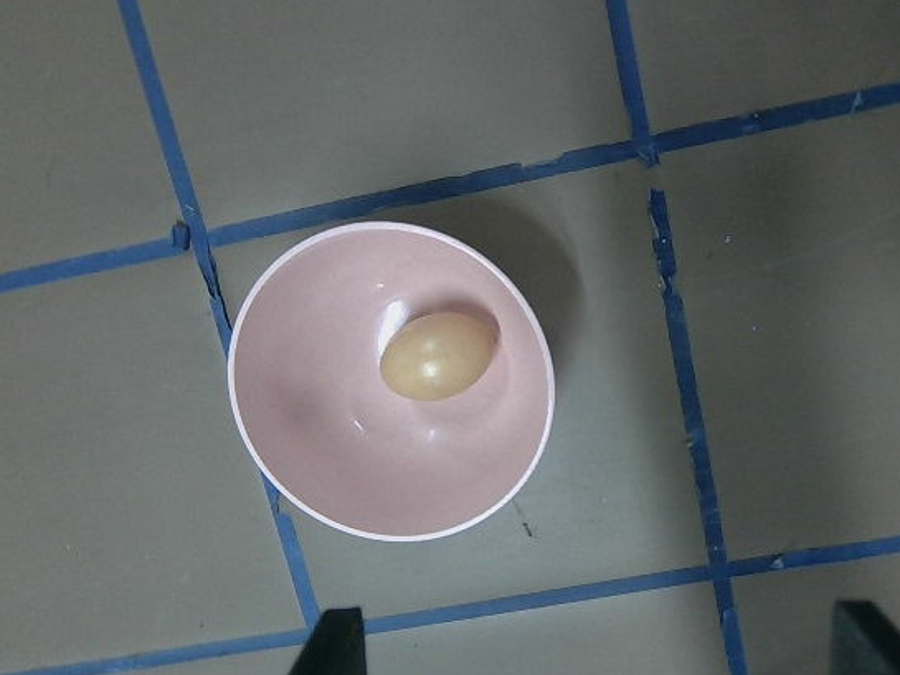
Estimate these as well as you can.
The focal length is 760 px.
jaws left of the brown egg? -> no
Is it at most 5.4 inches in a straight line from the gripper's fingertips to the pink bowl at (x=383, y=464)? -> no
Would the fingertips stop short of the brown egg with the gripper advancing 20 inches? -> no
Where is the pink bowl at (x=383, y=464) vertically in the frame compared to the brown egg, up or down? -> down
